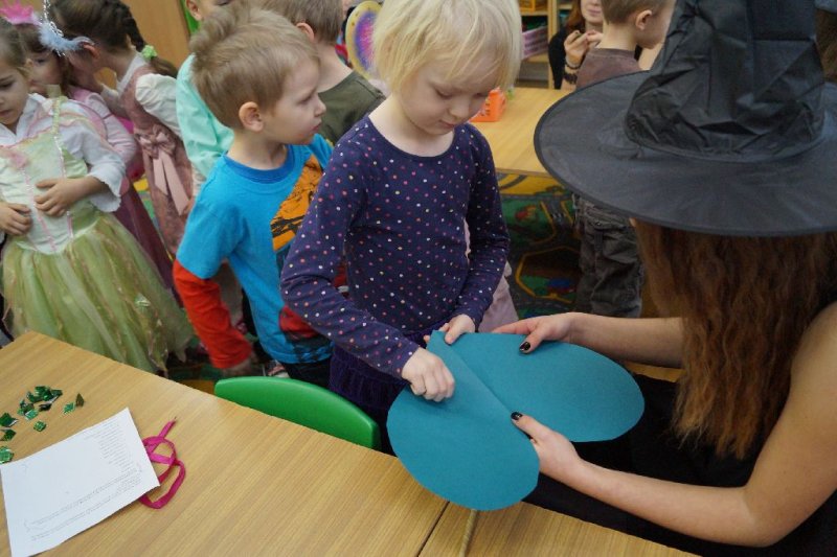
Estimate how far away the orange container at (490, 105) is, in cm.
265.2
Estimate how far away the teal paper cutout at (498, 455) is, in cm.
86.5
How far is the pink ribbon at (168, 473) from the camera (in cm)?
97.8
